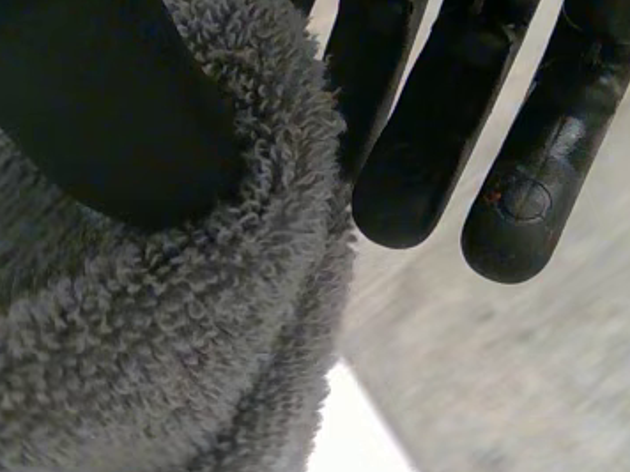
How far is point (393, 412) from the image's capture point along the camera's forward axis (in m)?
0.702

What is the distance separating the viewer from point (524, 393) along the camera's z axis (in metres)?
0.644

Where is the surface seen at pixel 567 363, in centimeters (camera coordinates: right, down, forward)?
(22.7, 11.5, 62.9)

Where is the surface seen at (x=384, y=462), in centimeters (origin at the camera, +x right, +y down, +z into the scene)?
(6.5, 21.3, 64.8)

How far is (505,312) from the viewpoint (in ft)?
2.168

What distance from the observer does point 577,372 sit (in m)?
0.624

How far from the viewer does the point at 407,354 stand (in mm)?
703

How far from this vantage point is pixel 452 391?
2.219 feet

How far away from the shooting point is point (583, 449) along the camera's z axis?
0.614m

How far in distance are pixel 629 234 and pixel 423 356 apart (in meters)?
0.220

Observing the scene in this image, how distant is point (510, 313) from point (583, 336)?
6.7cm

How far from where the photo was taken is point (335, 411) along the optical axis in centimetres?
64.3

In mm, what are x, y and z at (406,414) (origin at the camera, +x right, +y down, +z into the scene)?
(91, 179, 695)

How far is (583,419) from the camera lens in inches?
24.28
